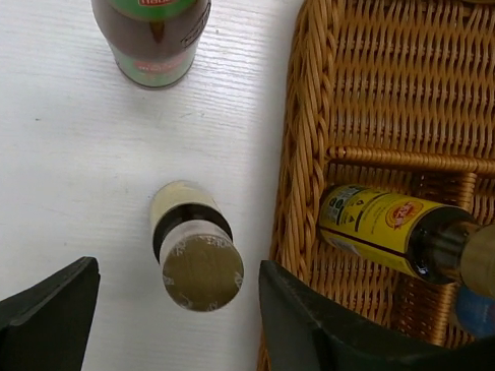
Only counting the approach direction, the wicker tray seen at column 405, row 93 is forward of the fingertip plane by one hundred sixty-three millimetres.
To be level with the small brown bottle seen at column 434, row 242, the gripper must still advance twenty-one millimetres.
